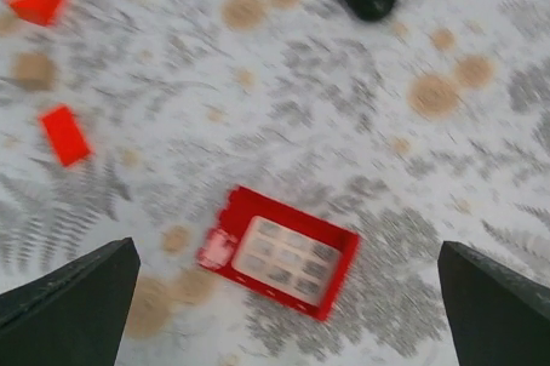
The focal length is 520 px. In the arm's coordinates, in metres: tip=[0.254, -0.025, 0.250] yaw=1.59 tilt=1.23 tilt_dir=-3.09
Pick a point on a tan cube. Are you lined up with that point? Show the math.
Tan cube: pixel (34, 69)
Spot straight below the gripper: (318, 331)
Offset right in the picture ≈ -0.244 m
Offset up in the picture ≈ 0.222 m
Picture right, in the arm's axes = (cos(yaw), sin(yaw)) = (cos(1.59), sin(1.59)) = (-0.019, 1.000)
Picture up, in the arm's axes = (-sin(yaw), cos(yaw)) = (-1.000, -0.019)
Move = offset right · picture right + offset up · picture up = -0.244 · (-0.019, 1.000) + 0.222 · (-1.000, -0.019) = (-0.217, -0.248) m
Target = tip + move = (0.254, -0.025) + (-0.217, -0.248) = (0.037, -0.273) m
Distance to move = √((-0.217)² + (-0.248)²) = 0.330 m
Lined up (within 0.02 m)? 0.330 ≥ 0.02, so no
